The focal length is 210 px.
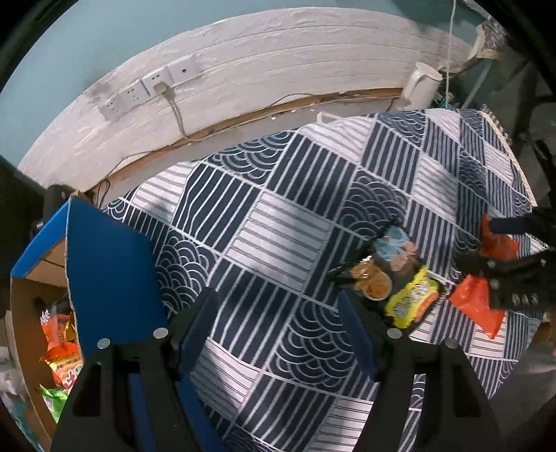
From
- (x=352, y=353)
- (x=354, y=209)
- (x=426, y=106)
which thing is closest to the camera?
(x=352, y=353)

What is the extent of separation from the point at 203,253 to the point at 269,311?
75 millimetres

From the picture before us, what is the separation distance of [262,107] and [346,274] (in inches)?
28.46

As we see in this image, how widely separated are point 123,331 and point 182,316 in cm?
7.8

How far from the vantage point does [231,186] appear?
19.8 centimetres

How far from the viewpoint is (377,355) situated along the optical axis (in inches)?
2.49

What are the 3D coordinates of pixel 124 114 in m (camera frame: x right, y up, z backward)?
(-0.490, 0.386, -0.473)

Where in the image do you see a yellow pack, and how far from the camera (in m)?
(411, 300), 0.143 m

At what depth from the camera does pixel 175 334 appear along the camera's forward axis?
0.071 metres

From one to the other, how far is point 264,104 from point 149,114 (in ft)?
1.348

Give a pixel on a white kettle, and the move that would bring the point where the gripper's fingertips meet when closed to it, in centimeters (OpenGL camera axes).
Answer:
(420, 87), offset (53.5, 58.1, -38.0)

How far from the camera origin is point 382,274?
15.9 cm

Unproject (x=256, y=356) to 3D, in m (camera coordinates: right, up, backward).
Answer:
(-0.016, -0.099, -0.152)

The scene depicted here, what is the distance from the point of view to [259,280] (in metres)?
0.175

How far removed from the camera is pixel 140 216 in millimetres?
208

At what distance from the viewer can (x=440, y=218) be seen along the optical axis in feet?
0.651

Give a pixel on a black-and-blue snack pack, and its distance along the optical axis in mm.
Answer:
(396,250), 165 mm

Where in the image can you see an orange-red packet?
(477, 305)

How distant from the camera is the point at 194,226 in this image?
0.186 metres

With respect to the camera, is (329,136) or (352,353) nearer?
(352,353)

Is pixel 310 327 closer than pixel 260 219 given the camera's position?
Yes

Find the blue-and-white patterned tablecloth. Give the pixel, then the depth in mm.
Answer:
[285, 222], 192 mm
